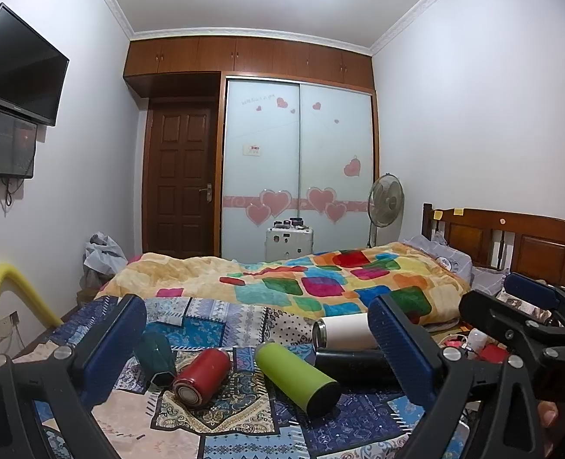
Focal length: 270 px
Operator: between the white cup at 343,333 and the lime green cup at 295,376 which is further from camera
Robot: Checking the white cup at 343,333 against the lime green cup at 295,376, the farther from the camera turns out to be the white cup.
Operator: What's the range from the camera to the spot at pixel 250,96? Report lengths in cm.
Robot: From where the picture was taken, the spot at pixel 250,96 is about 223.5 cm away.
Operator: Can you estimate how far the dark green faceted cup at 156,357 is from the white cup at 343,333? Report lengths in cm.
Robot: The actual distance between the white cup at 343,333 and the dark green faceted cup at 156,357 is close to 34.6 cm.
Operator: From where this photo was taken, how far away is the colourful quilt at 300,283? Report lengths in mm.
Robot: In camera coordinates, the colourful quilt at 300,283 has a depth of 1020 mm.
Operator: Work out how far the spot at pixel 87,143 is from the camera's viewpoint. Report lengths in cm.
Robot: Relative to the camera, the spot at pixel 87,143 sits at a depth of 153.1 cm.
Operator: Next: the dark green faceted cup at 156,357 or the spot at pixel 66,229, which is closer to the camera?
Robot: In this photo, of the dark green faceted cup at 156,357 and the spot at pixel 66,229, the one closer to the camera is the dark green faceted cup at 156,357.
